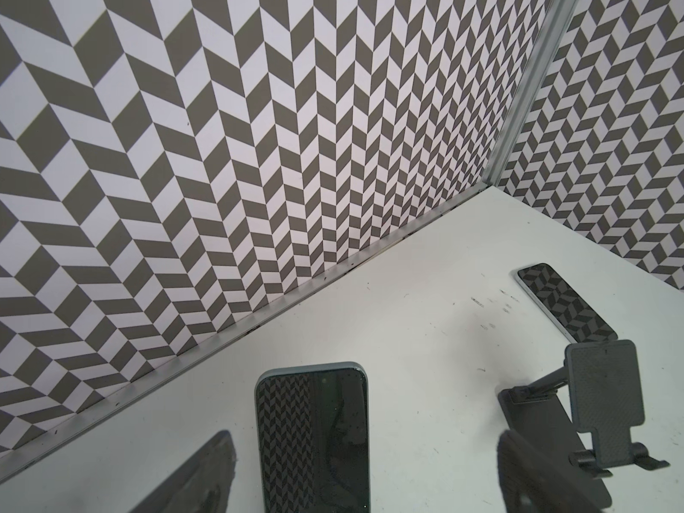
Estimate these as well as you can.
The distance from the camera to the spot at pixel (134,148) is 0.22 m.
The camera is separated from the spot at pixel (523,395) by 0.31 m.
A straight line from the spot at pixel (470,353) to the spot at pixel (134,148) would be 0.40 m long.
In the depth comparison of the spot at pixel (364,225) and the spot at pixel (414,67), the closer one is the spot at pixel (414,67).
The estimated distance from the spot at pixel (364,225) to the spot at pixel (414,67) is 0.21 m.
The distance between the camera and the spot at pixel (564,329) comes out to 0.39 m.
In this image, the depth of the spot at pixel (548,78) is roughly 0.56 m.
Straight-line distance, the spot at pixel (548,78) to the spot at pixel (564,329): 0.46 m.
